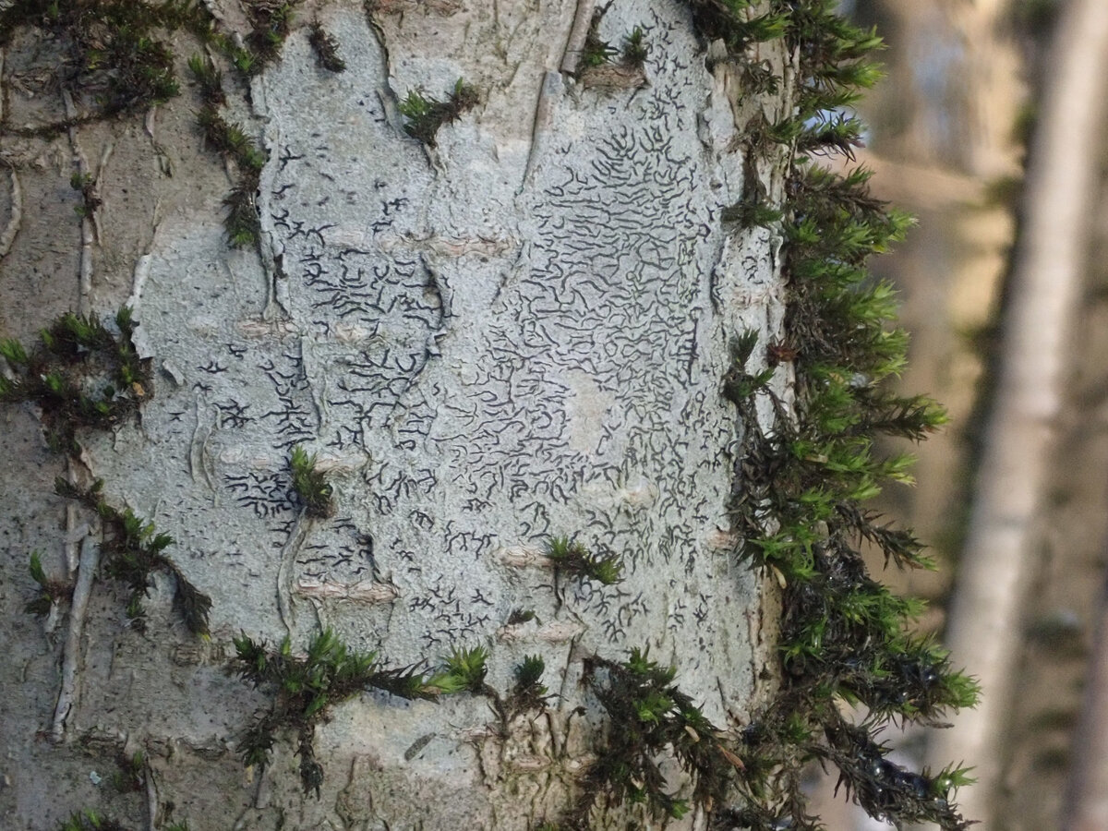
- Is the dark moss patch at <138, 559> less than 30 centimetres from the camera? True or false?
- true
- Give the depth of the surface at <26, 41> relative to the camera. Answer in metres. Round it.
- Roughly 0.17 metres from the viewpoint.
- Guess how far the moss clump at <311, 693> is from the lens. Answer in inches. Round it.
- It's about 6 inches away.
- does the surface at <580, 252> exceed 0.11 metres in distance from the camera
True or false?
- true
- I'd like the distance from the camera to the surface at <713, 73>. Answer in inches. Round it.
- About 7 inches.
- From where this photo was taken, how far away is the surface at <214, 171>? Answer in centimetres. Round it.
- Roughly 17 centimetres.
